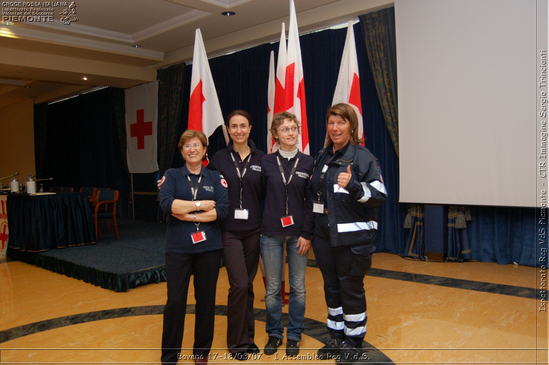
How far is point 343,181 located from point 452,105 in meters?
2.94

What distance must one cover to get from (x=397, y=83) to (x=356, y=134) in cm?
286

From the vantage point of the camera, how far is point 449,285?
3.86 m

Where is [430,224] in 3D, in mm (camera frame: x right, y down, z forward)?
(1790, 486, 4773)

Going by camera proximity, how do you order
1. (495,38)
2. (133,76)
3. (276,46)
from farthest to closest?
(133,76) → (276,46) → (495,38)

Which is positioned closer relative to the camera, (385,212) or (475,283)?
(475,283)

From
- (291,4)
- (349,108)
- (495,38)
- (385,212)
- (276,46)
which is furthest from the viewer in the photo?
(276,46)

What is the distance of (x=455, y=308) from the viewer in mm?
3264

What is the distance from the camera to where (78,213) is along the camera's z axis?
5.56 metres

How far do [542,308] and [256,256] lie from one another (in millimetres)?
2302

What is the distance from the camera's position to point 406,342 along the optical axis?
2.67m

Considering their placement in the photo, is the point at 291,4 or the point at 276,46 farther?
the point at 276,46

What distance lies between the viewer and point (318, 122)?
5.85 meters

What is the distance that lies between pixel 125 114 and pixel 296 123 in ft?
25.2

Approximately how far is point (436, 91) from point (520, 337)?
2810mm

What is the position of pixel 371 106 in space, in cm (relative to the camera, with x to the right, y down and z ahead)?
(125, -98, 536)

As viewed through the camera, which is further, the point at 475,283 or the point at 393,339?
the point at 475,283

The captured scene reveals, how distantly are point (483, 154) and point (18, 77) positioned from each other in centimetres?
819

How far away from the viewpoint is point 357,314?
93.3 inches

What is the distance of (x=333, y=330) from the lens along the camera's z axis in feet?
8.23

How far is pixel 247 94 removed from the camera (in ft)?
22.4

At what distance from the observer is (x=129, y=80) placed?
27.1 feet

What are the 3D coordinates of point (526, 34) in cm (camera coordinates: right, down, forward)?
(242, -142, 399)
